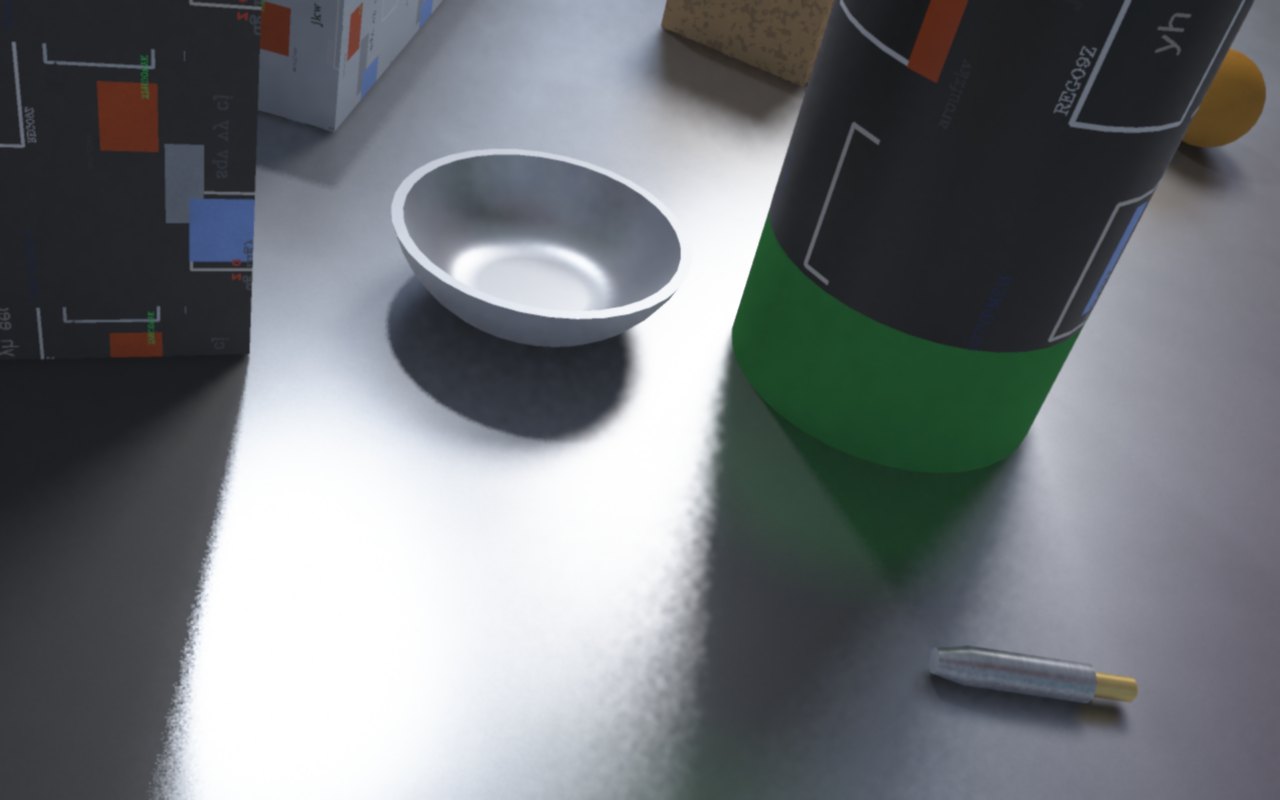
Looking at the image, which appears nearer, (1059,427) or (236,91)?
(236,91)

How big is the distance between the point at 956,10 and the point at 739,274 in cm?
13.5

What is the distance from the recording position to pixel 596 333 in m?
0.327

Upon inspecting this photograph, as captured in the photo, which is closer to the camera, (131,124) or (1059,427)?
(131,124)

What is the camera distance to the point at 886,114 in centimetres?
29.2

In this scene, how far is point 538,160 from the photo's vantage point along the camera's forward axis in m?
0.375

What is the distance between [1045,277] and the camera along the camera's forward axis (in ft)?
0.997

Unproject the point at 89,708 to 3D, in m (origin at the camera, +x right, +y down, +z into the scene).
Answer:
(-0.099, 0.055, 0.236)

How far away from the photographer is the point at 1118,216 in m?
0.301

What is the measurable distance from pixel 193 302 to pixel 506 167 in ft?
0.342

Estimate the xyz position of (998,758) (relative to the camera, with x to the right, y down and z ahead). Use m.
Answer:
(0.074, 0.074, 0.272)

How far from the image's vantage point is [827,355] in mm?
328

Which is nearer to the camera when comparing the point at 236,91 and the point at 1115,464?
the point at 236,91

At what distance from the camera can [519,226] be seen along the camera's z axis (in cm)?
37.6

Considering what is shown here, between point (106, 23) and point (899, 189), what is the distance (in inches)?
6.68

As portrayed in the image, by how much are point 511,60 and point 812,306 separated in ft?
0.652

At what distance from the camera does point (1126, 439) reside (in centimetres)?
37.1
